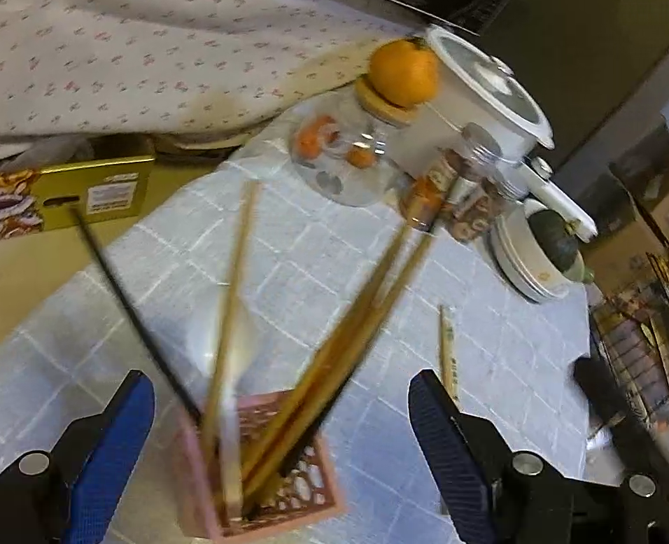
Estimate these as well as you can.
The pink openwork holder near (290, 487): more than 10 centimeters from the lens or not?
yep
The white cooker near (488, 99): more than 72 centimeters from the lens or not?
nope
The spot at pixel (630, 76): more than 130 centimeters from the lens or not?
nope
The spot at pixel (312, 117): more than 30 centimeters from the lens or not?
yep
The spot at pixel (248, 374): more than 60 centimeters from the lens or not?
nope
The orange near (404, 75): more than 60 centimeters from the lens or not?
nope
